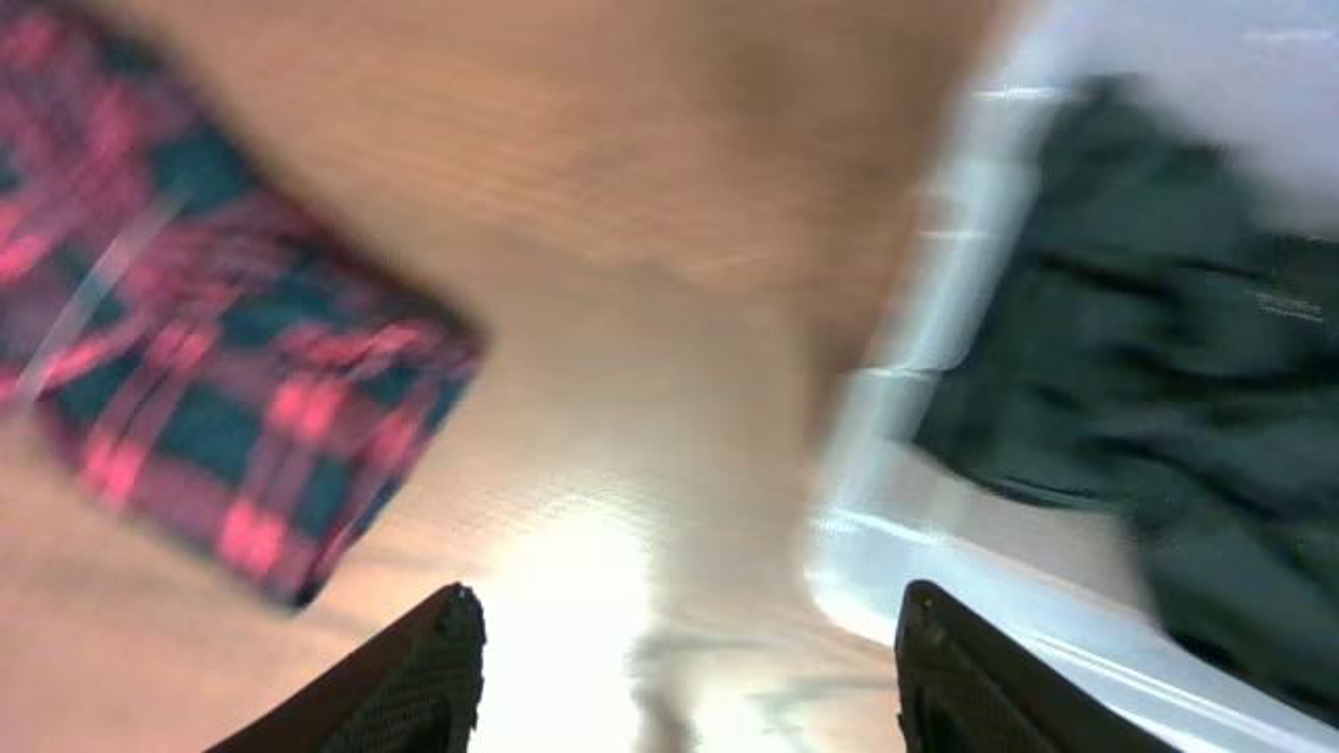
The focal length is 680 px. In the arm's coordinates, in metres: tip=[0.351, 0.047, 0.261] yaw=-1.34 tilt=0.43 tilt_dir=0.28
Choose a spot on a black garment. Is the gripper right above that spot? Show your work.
Black garment: at (1137, 404)
Spot straight below the gripper: (681, 424)
Offset right in the picture ≈ 0.221 m
Offset up in the picture ≈ 0.016 m
Picture right, in the arm's axes = (cos(yaw), sin(yaw)) = (cos(-1.34), sin(-1.34)) = (0.229, -0.973)
Picture up, in the arm's axes = (-sin(yaw), cos(yaw)) = (0.973, 0.229)
Move = offset right · picture right + offset up · picture up = 0.221 · (0.229, -0.973) + 0.016 · (0.973, 0.229) = (0.066, -0.211) m
Goal = tip + move = (0.351, 0.047) + (0.066, -0.211) = (0.417, -0.164) m
Distance to move = √(0.066² + (-0.211)²) = 0.221 m
Lined up (within 0.02 m)? 0.221 ≥ 0.02, so no
